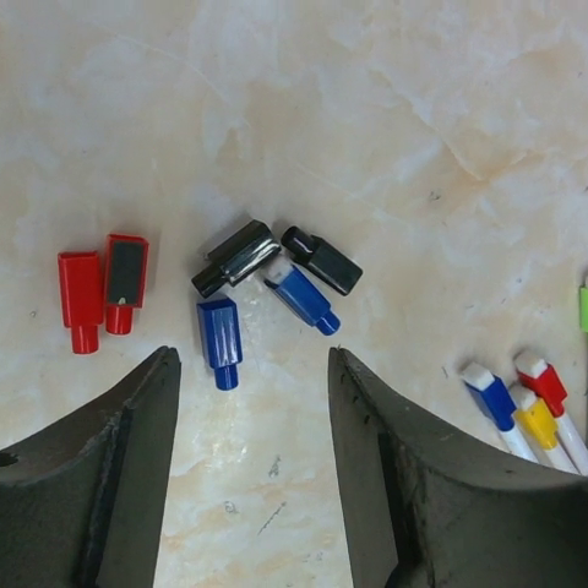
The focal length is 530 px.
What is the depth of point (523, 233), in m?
0.243
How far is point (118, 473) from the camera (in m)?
0.080
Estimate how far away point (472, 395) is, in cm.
25.6
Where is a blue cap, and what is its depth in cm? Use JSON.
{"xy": [216, 311], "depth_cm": 19.1}
